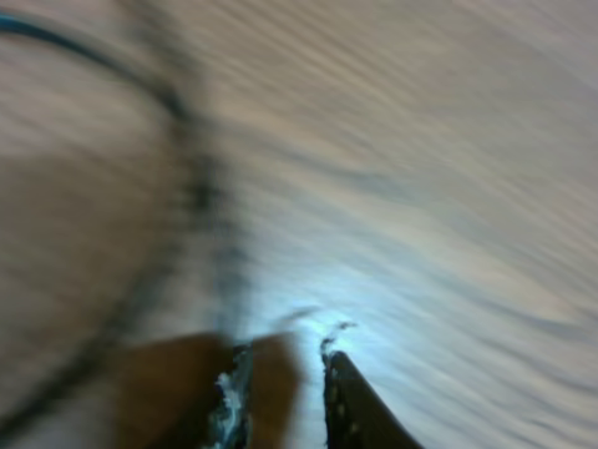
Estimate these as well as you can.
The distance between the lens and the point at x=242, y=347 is 10.9 cm.
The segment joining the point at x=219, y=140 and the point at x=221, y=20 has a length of 4.0 cm.
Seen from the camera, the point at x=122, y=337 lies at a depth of 10.2 cm.
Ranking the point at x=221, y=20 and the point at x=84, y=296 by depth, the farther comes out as the point at x=221, y=20.
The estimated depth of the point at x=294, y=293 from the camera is 11.6 cm.
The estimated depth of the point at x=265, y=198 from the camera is 11.9 cm.
